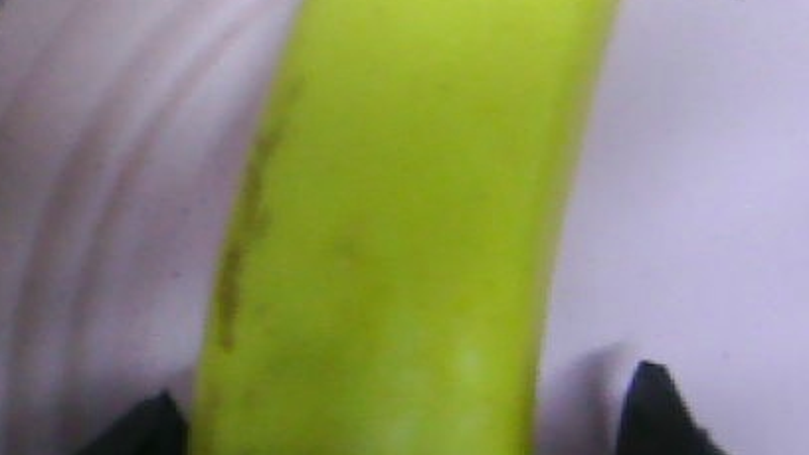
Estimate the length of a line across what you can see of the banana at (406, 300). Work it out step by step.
Physical span ≈ 3.6 cm
Edge pixels: (216, 287), (542, 310)
Span in pixels = √((542 − 216)² + (310 − 287)²) = 327 px
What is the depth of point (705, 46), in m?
0.151
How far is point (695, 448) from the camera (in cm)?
10.7
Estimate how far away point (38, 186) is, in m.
0.123
